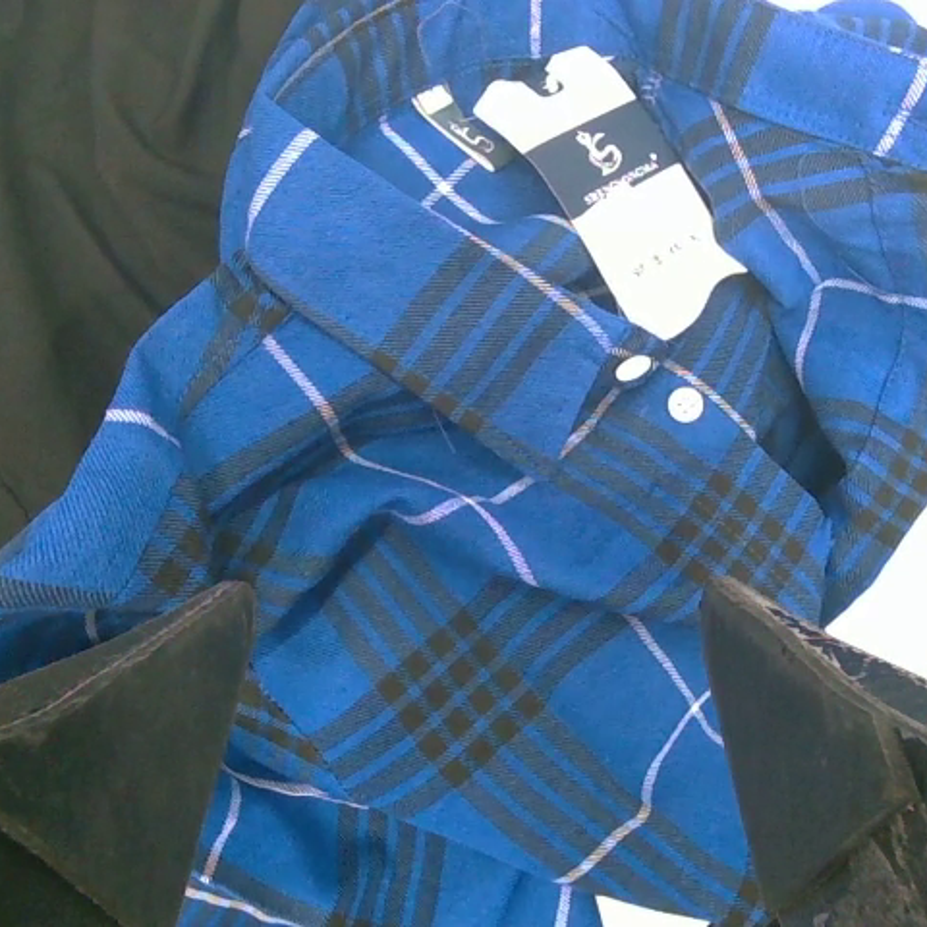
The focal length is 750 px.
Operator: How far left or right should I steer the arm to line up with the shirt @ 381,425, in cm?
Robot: Looks like 3.2 cm left.
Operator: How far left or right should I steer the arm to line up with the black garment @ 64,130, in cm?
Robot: Looks like 14.2 cm left.
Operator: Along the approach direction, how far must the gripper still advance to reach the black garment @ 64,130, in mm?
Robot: About 171 mm along the axis.
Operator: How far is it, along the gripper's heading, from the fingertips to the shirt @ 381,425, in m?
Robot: Estimated 0.079 m.
